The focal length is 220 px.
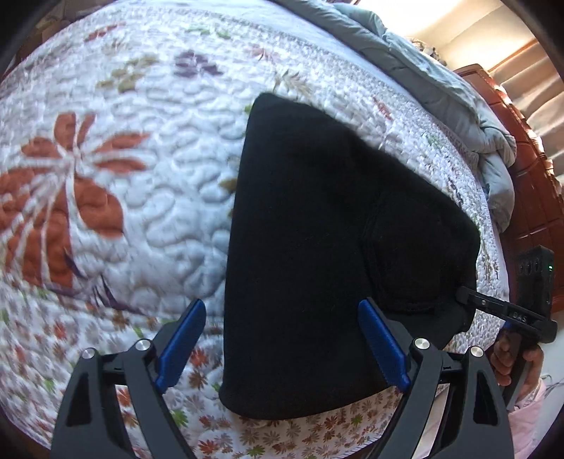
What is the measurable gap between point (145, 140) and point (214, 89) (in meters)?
0.099

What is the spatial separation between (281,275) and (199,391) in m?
0.090

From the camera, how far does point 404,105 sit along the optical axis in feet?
1.535

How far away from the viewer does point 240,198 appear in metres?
0.125

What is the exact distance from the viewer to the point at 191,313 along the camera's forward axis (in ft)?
0.304

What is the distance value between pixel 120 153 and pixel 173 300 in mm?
111

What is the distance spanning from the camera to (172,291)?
11.5 cm

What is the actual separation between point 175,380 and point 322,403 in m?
0.079

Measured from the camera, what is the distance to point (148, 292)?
107mm

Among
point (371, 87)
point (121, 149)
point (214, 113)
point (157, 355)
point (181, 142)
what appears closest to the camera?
point (157, 355)

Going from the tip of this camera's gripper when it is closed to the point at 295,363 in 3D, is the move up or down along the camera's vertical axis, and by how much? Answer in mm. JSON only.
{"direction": "down", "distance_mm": 32}

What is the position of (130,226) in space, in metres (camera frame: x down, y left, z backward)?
(-0.008, 0.093, -0.109)

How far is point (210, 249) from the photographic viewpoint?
0.132 meters

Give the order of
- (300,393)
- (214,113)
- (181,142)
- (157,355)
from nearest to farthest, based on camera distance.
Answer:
(157,355), (300,393), (181,142), (214,113)

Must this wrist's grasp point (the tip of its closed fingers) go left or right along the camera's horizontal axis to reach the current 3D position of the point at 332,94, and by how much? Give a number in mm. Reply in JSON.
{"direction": "right", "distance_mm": 80}

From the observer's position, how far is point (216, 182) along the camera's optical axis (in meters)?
0.148

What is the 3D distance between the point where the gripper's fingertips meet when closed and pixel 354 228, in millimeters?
76

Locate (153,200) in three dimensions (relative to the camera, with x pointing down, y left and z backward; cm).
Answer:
(-2.5, 8.3, -12.1)

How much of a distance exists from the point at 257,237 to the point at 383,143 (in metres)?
0.276

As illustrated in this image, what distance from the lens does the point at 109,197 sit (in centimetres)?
10.5

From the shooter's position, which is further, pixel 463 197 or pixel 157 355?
pixel 463 197

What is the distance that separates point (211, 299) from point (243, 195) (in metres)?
0.066

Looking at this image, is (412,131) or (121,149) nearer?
(121,149)

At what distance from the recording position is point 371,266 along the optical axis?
0.154 metres

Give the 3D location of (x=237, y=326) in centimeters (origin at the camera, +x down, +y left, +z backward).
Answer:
(4.4, 2.2, -10.2)

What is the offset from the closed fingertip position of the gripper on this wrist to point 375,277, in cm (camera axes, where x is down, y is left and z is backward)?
(-0.5, -7.2, -2.2)
